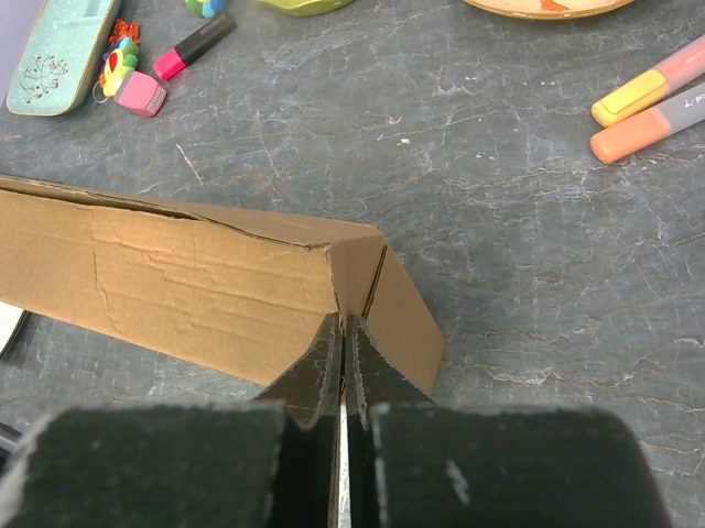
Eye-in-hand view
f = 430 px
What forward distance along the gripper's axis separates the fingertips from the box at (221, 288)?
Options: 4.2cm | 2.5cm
2.5cm
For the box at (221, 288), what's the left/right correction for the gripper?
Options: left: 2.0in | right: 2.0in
left: 2.0in
